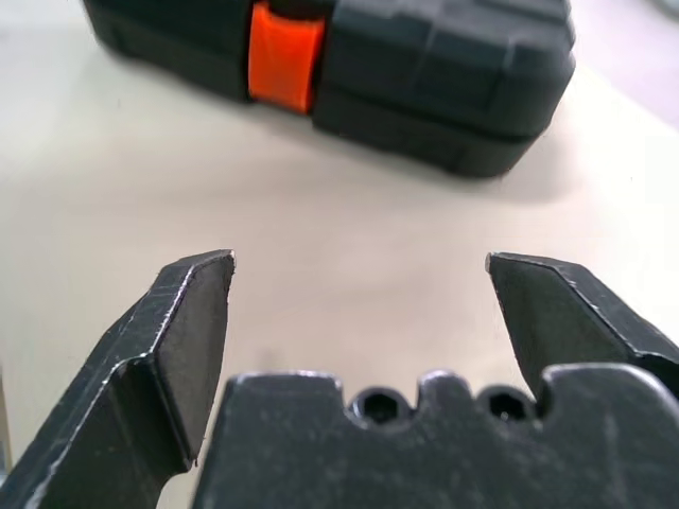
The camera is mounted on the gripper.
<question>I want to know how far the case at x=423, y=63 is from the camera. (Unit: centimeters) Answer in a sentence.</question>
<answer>In camera coordinates, the case at x=423, y=63 has a depth of 17.2cm.</answer>
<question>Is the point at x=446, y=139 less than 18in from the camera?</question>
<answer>yes</answer>
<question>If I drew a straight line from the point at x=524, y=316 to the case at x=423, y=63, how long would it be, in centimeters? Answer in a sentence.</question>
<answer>The distance of the point at x=524, y=316 from the case at x=423, y=63 is about 12.4cm.</answer>
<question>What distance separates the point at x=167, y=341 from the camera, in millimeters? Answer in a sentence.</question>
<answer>The depth of the point at x=167, y=341 is 62mm.</answer>
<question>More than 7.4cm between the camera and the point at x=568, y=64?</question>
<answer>yes</answer>
